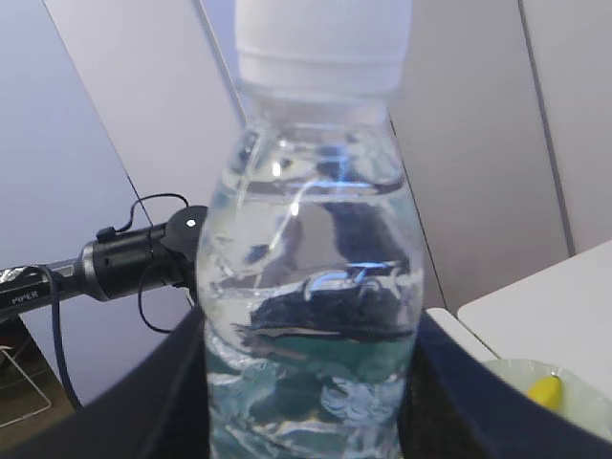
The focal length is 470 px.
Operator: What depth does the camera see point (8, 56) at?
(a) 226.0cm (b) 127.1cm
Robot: b
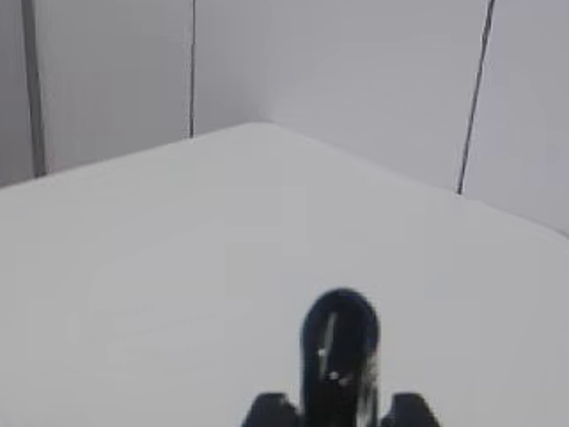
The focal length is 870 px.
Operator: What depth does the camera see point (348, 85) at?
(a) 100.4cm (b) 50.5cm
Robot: a
